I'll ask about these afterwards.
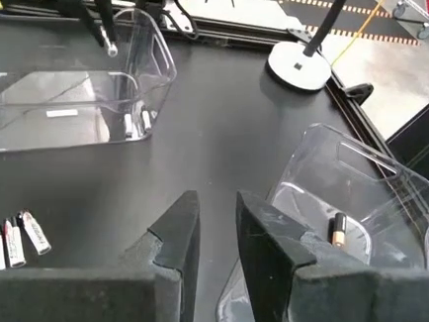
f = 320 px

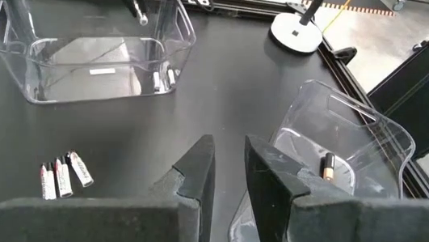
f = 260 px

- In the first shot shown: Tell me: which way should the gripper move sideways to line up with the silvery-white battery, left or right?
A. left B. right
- A. left
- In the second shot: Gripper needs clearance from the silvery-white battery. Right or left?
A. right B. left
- A. right
